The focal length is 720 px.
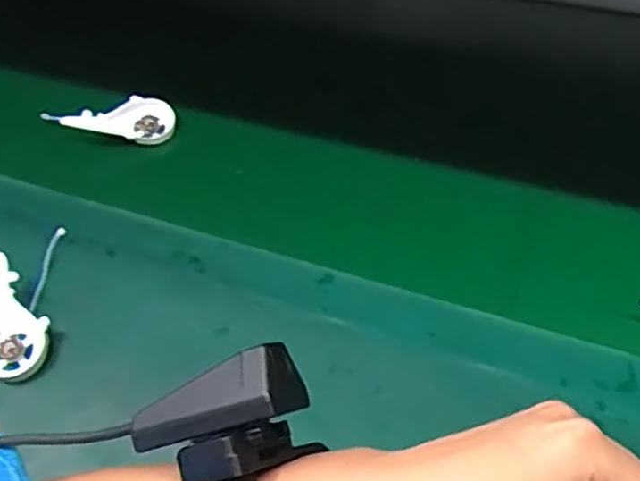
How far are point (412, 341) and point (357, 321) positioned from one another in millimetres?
43

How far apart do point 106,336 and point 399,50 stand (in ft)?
3.783

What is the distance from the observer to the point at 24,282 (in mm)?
553

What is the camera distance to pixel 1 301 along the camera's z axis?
0.523 m

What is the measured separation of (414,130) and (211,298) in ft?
4.219

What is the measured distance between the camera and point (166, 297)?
0.546m

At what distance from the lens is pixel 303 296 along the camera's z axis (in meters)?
0.525

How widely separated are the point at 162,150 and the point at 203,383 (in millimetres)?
433

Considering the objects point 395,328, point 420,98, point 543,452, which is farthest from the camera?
point 420,98

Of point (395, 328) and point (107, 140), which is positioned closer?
point (395, 328)

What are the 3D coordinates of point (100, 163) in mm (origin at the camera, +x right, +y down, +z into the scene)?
(-211, -74, 688)

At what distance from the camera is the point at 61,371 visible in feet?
1.714

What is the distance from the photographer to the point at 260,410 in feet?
0.906

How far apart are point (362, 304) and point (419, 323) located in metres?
0.044

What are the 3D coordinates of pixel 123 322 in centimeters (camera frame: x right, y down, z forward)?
(-14.8, 6.2, 53.8)

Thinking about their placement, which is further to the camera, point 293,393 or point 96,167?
point 96,167

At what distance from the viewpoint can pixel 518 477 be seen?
251 mm

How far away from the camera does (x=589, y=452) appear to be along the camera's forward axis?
0.825 ft

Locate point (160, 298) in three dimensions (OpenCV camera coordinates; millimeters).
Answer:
(-122, 44, 548)

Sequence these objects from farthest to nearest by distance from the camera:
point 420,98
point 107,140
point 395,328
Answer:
point 420,98 → point 107,140 → point 395,328

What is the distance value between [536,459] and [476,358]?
22.7 centimetres

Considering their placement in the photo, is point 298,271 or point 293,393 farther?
point 298,271

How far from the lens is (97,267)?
1.847 ft
